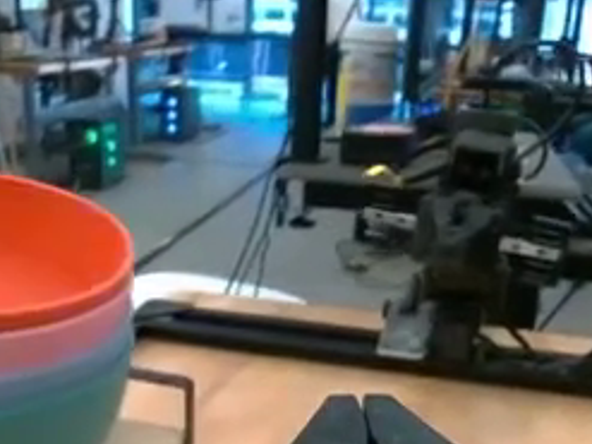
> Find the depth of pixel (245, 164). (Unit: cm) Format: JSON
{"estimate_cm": 567.0}
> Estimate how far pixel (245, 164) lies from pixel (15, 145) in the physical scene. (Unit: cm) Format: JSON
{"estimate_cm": 162.3}
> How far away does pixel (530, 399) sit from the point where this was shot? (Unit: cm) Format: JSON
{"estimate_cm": 81.7}
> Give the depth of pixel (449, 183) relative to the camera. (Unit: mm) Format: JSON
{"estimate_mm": 699}
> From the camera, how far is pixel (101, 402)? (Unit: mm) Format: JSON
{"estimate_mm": 342}
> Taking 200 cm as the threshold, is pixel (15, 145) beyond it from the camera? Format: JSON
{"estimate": true}
